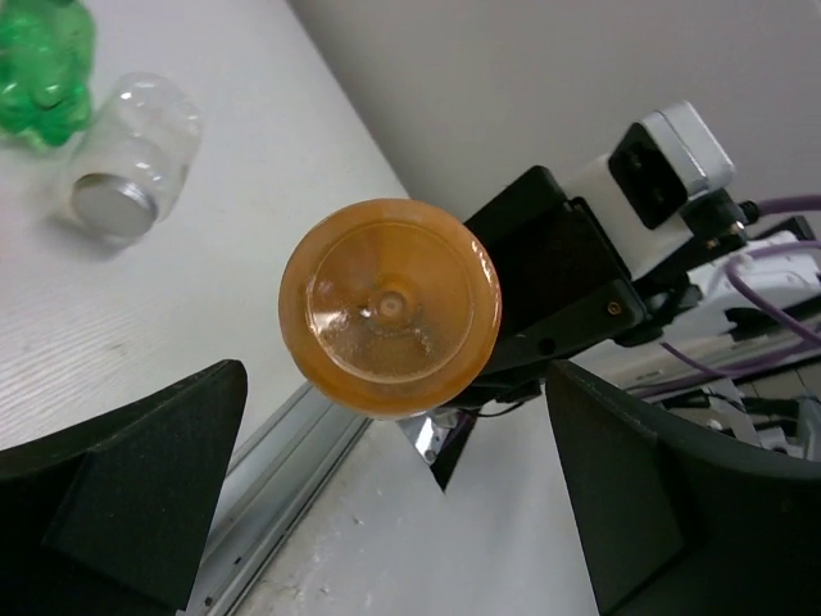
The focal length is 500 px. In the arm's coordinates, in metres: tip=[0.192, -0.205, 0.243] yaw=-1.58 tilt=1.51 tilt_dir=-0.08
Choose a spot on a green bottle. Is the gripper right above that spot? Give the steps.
Green bottle: at (46, 35)
Where the gripper would land: (394, 370)
Offset right in the picture ≈ -0.127 m
Offset up in the picture ≈ 0.290 m
Picture right, in the arm's axes = (cos(yaw), sin(yaw)) = (cos(-1.58), sin(-1.58)) = (-0.009, -1.000)
Picture up, in the arm's axes = (-sin(yaw), cos(yaw)) = (1.000, -0.009)
Move = offset right × picture right + offset up × picture up = -0.127 × (-0.009, -1.000) + 0.290 × (1.000, -0.009) = (0.291, 0.124) m
New position = tip + move = (0.192, -0.205) + (0.291, 0.124) = (0.483, -0.081) m
Length of the move = √(0.291² + 0.124²) = 0.316 m
Lined up (within 0.02 m)? 0.316 ≥ 0.02, so no
